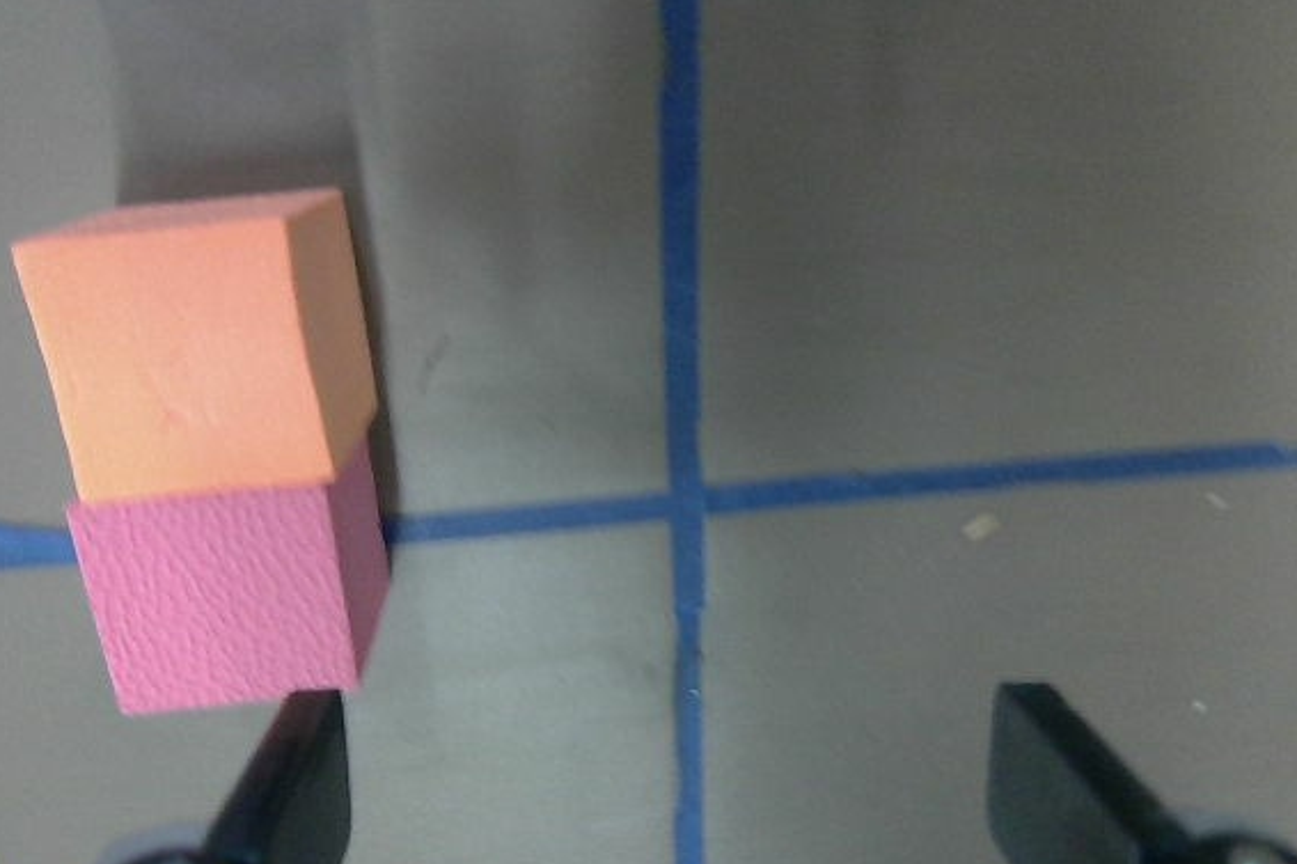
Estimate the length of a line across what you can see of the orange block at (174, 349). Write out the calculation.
True size ≈ 6.8 cm
Endpoints: (47, 361), (364, 332)
Size in the image = sqrt((364 - 47)^2 + (361 - 332)^2) = 318 px
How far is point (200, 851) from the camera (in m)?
0.105
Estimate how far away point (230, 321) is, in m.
0.208
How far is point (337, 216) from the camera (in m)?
0.241
